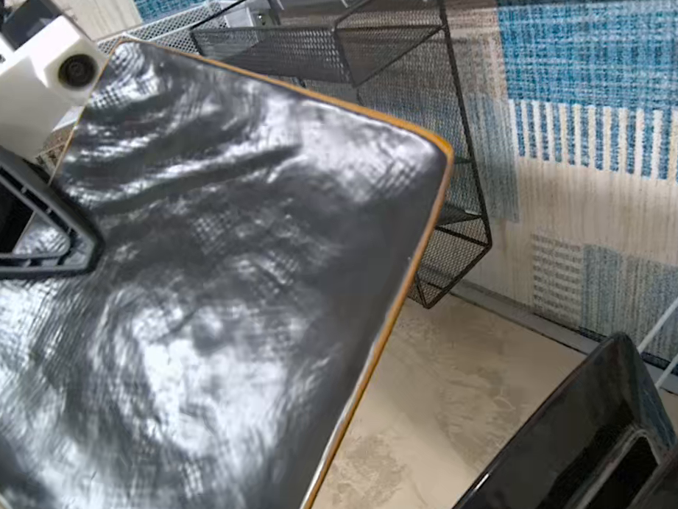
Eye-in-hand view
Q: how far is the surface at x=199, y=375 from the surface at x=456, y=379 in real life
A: Roughly 425 mm.
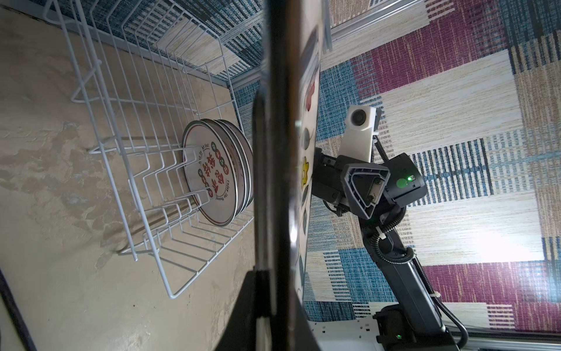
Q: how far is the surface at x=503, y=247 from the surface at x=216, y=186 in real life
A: Roughly 867 mm.
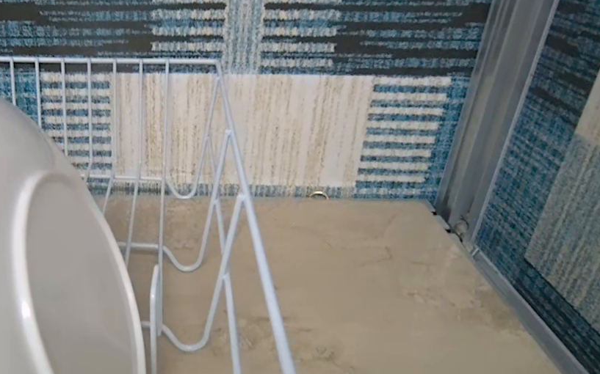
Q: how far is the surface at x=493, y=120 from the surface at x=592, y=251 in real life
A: Roughly 141 mm.
